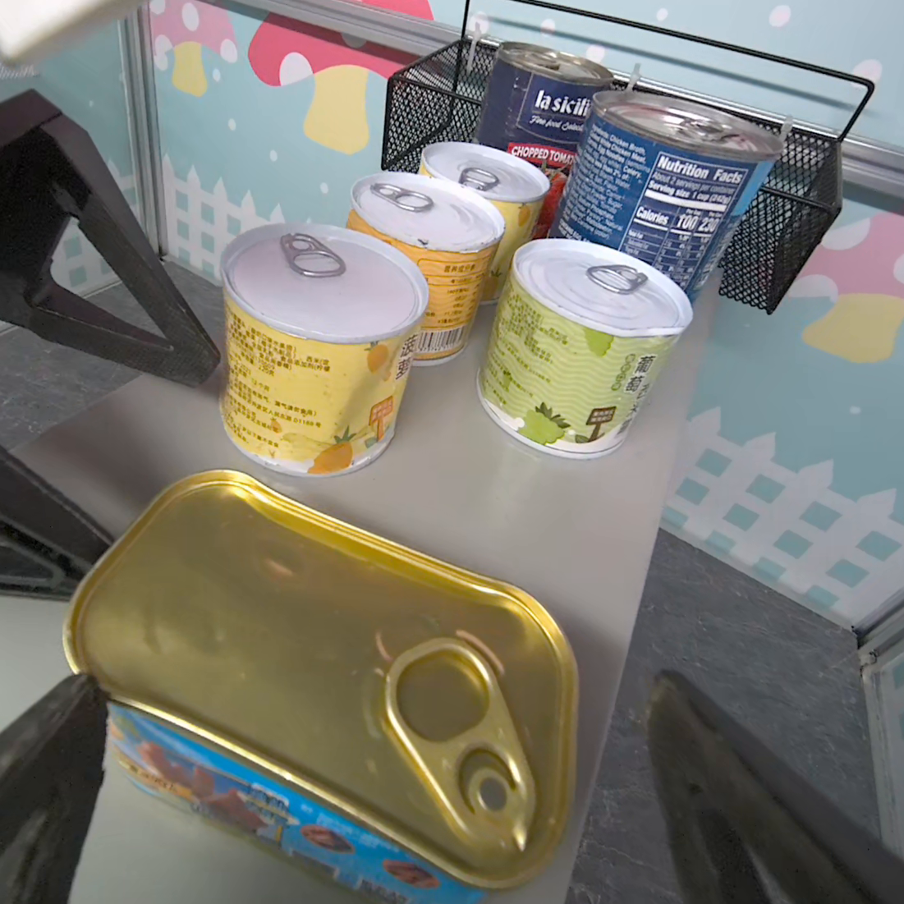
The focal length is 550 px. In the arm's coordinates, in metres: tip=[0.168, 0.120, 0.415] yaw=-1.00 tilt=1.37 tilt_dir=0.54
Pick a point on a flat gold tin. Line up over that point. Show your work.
Flat gold tin: pixel (325, 651)
Where the gripper would land: (359, 741)
Offset right in the image ~ -0.008 m
Offset up in the image ~ 0.016 m
Image right, in the arm's axes = (cos(yaw), sin(yaw)) = (cos(-1.00), sin(-1.00)) = (0.540, -0.841)
Image up, in the arm's axes = (-sin(yaw), cos(yaw)) = (0.841, 0.540)
Move = offset right * image right + offset up * image up = -0.008 * (0.540, -0.841) + 0.016 * (0.841, 0.540) = (0.009, 0.015) m
Goal = tip + move = (0.168, 0.120) + (0.009, 0.015) = (0.177, 0.135) m
Length of the move = sqrt(0.009**2 + 0.015**2) = 0.017 m
Lined up before moving (within 0.02 m)? 0.017 < 0.02, so yes
